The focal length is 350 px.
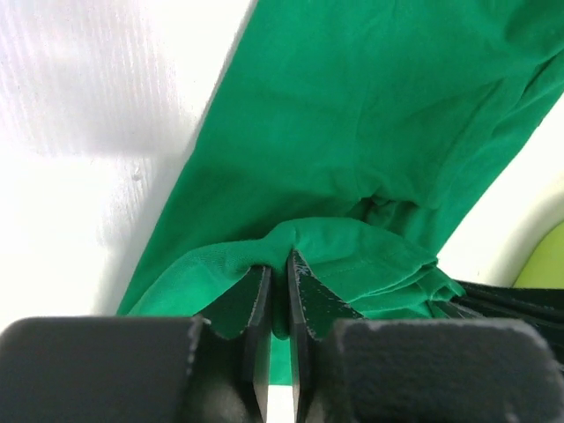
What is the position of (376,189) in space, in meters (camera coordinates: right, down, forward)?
(0.059, -0.017, 0.222)

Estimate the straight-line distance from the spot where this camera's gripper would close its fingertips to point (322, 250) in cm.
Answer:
2.3

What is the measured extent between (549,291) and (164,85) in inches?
8.64

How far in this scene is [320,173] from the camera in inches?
8.16

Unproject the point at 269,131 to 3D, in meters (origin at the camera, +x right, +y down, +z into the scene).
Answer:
(-0.008, -0.047, 0.189)

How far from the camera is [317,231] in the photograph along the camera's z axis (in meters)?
0.159

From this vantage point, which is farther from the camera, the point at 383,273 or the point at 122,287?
the point at 122,287

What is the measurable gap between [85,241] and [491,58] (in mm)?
261

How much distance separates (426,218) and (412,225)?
13mm

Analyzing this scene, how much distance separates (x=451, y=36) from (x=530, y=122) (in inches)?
4.17

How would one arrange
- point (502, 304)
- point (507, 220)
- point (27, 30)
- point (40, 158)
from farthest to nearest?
point (507, 220), point (502, 304), point (40, 158), point (27, 30)

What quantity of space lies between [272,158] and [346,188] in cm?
5.0

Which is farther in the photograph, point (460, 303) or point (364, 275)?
point (460, 303)

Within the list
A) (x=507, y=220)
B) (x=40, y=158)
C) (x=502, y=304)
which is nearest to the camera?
(x=40, y=158)

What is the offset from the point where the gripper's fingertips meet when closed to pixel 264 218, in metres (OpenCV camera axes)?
(-0.010, -0.016, 0.062)

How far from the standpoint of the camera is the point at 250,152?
0.190 metres

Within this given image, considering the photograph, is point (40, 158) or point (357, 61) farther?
point (357, 61)

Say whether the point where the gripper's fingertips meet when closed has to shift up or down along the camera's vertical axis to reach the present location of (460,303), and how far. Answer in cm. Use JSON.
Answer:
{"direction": "down", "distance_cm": 3.5}

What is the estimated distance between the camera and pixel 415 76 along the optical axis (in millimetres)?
205

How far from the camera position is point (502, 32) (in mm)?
208

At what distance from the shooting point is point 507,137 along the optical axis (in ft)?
0.827

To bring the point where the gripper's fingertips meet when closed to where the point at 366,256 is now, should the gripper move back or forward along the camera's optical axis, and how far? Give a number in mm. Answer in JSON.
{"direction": "forward", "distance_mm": 26}

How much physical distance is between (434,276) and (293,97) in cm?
12.5

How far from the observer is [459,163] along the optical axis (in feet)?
0.798

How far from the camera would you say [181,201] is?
0.192 metres

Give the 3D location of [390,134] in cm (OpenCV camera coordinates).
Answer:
(6.8, -5.3, 22.0)

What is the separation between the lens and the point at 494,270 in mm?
354
